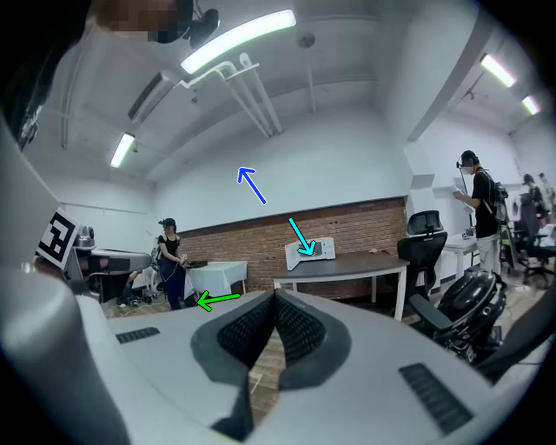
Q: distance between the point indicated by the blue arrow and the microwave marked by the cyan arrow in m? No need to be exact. roughly 1.7 m
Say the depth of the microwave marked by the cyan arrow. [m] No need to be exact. roughly 1.6 m
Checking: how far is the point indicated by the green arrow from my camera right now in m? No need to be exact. roughly 1.7 m
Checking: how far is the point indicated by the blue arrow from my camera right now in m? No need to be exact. roughly 2.0 m
